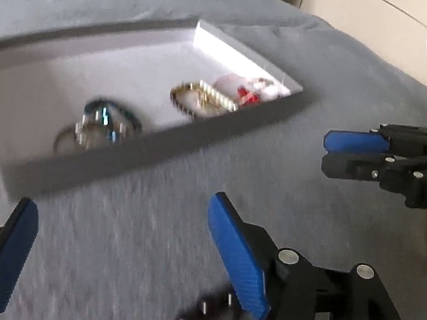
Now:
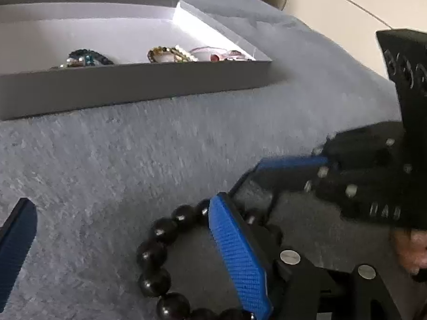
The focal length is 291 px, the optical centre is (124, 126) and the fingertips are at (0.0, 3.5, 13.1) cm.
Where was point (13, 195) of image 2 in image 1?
[37, 290]
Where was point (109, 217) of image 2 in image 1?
[136, 310]
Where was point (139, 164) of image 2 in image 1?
[166, 245]
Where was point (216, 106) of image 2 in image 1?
[246, 152]
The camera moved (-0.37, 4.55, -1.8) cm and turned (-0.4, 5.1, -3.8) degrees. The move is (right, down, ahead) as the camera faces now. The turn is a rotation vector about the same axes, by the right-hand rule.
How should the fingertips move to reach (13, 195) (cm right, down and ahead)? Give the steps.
Same point in image 1: (37, 290)
Lens distortion: too large to triangulate
Depth: about 14.3 cm
Right of the camera: about -5.8 cm
Down from the camera: about 3.7 cm
From the fingertips = (right, down, depth) - fingertips = (-5.8, 3.7, 14.3) - (0.0, 3.5, 13.1) = (-5.8, 0.2, 1.2) cm
Between the fingers? no
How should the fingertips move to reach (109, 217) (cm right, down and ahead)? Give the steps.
Same point in image 1: (136, 310)
Lens distortion: too large to triangulate
Depth: about 14.6 cm
Right of the camera = (x - centre x) * depth / focal length = (109 - 124) * 14.6 / 291 = -0.8 cm
Down from the camera = (y - centre y) * depth / focal length = (217 - 126) * 14.6 / 291 = 4.6 cm
From the fingertips = (right, down, depth) - fingertips = (-0.8, 4.6, 14.6) - (0.0, 3.5, 13.1) = (-0.8, 1.1, 1.5) cm
Between the fingers? maybe
